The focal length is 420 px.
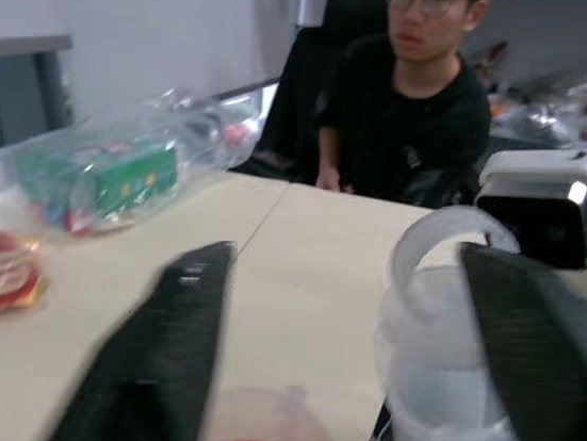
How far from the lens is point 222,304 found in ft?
0.304

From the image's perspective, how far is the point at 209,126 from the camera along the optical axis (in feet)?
2.214

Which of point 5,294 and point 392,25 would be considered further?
point 392,25

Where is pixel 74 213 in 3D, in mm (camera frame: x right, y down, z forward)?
(-258, -8, 499)

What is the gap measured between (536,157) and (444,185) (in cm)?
81.2

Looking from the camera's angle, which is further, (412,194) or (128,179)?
(412,194)

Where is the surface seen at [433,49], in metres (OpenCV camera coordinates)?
(0.283, -0.346, 0.838)

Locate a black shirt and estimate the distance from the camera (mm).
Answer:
[418, 105], 905 mm

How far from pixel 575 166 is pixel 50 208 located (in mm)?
539

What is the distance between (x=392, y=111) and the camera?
0.930 meters

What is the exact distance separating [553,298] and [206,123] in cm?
65.6

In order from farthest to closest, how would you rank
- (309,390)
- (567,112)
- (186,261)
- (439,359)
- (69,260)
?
(567,112)
(69,260)
(309,390)
(439,359)
(186,261)

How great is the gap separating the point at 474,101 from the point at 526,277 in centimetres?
93.0

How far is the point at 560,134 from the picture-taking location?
1.354m

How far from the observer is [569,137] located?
4.453ft

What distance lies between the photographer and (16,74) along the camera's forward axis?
0.875 metres

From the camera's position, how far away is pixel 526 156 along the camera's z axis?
17.3 centimetres

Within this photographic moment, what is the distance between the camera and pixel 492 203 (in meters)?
0.173
